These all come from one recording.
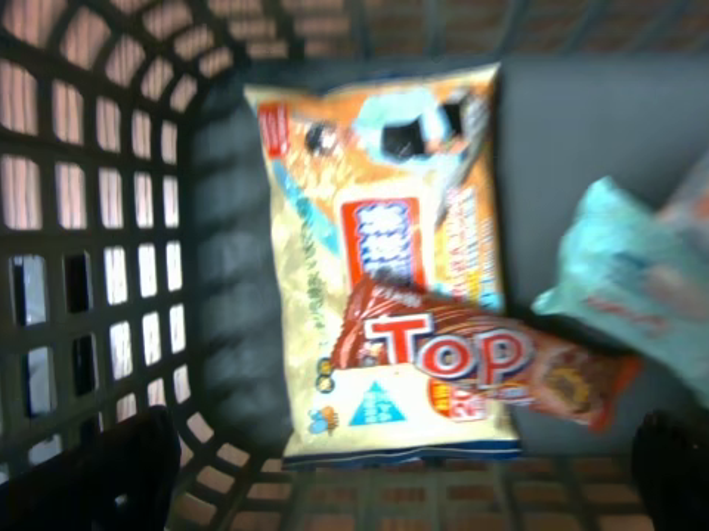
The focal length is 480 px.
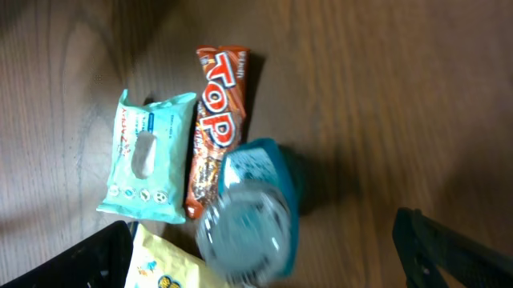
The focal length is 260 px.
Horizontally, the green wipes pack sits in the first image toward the right.
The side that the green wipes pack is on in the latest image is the left.
